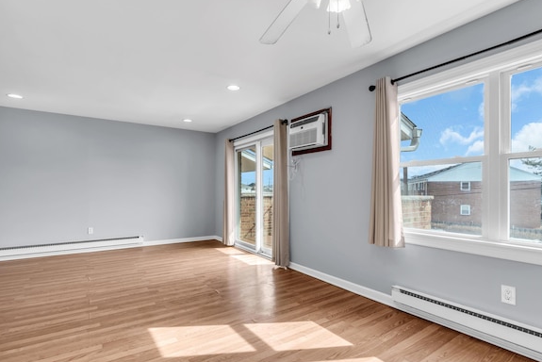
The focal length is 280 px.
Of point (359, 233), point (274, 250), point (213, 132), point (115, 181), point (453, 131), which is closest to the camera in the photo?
point (453, 131)

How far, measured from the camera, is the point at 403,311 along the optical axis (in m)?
2.63

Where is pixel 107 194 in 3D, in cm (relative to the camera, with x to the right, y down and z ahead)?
(-311, 27, 535)

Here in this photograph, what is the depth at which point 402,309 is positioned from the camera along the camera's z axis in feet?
8.66

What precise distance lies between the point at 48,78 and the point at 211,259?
3.29 meters

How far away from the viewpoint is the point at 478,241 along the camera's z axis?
2.19 meters

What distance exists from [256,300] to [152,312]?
1.03 m

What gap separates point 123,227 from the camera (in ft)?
17.9

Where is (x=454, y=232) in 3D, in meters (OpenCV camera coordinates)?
(1.59, 0.45, 2.44)

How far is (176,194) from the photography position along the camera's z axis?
19.9 ft

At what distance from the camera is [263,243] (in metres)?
5.14

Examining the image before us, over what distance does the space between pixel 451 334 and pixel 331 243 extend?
1.51m

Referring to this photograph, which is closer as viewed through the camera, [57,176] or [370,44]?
[370,44]

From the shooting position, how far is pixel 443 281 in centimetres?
239

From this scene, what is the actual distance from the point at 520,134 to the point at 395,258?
4.69 feet

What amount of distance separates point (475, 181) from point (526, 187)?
0.32 metres

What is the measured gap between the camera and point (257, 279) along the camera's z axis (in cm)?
363

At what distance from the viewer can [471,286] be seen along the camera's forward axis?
2.22 metres

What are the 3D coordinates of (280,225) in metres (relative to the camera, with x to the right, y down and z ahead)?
(0.14, 0.67, 4.14)

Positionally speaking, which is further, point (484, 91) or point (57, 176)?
point (57, 176)

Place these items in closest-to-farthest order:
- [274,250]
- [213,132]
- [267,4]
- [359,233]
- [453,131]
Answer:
[267,4] → [453,131] → [359,233] → [274,250] → [213,132]

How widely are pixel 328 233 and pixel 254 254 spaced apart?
1958mm

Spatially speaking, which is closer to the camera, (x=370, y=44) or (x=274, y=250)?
(x=370, y=44)
